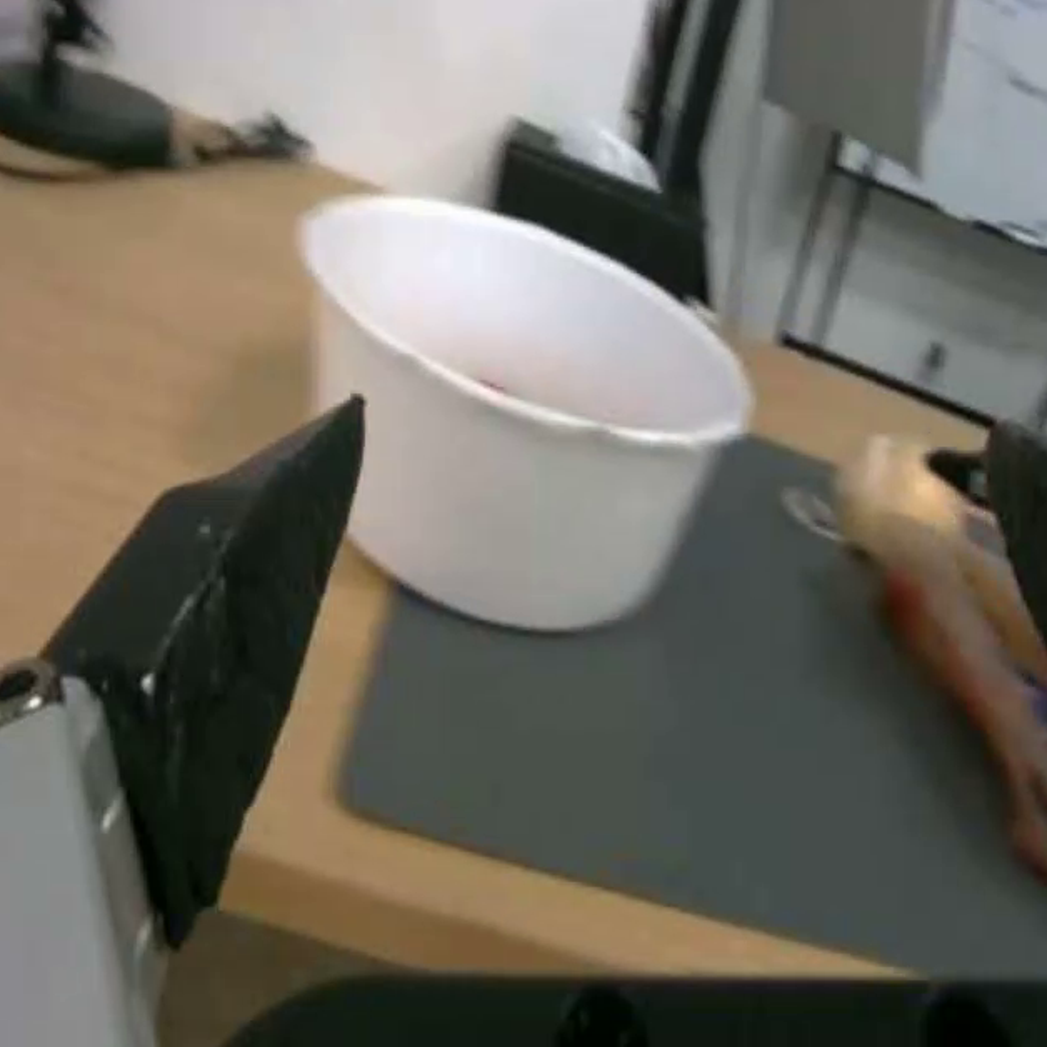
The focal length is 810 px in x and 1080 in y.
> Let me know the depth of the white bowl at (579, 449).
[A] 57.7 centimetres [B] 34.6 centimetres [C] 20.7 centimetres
B
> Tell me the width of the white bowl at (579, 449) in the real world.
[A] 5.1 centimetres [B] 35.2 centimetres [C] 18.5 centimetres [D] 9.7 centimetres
C
